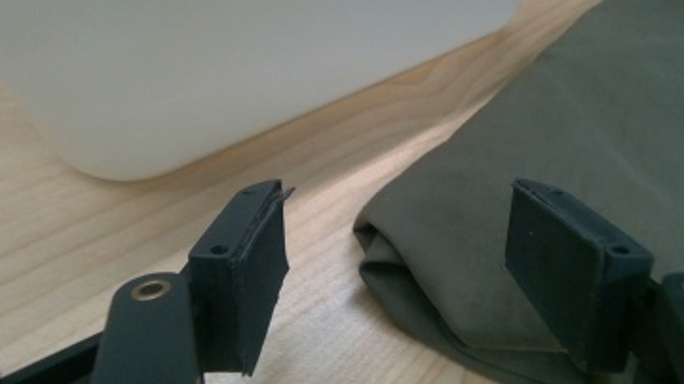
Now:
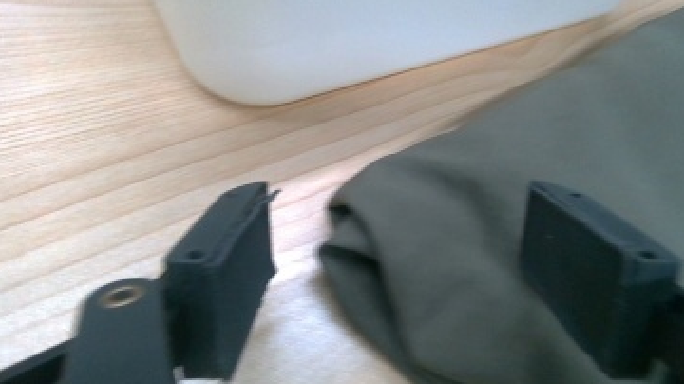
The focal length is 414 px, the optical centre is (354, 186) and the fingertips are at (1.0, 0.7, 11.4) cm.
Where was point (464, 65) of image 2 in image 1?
[360, 102]
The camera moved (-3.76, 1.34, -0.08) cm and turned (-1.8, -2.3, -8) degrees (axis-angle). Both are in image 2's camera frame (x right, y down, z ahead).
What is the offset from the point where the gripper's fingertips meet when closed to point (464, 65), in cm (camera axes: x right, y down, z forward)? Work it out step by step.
Match in image 1: (360, 102)
Lens distortion: small
With the camera's turn undone = (360, 102) rotated by (1.8, 2.3, 8) degrees = (389, 91)
Parallax in x = 389 - 464 = -75 px
Pixels from centre = 389 - 354 = 35 px
Depth = (focal length × move right - pixels from centre × move ahead) / parallax = (414 × (-3.76) - 35 × (-0.08)) / (-75) = (-1556.64 - (-2.8)) / (-75) = -1553.84 / (-75) = 20.7 cm
Right of the camera = (x - centre x) × depth / focal length = (464 - 354) × 20.7 / 414 = 5.5 cm
Down from the camera = (y - centre y) × depth / focal length = (65 - 186) × 20.7 / 414 = -6.0 cm
From the fingertips = (right, down, depth) - fingertips = (5.5, -6.0, 20.7) - (1.0, 0.7, 11.4) = (4.5, -6.7, 9.3) cm
Would the fingertips close on that exact spot? no
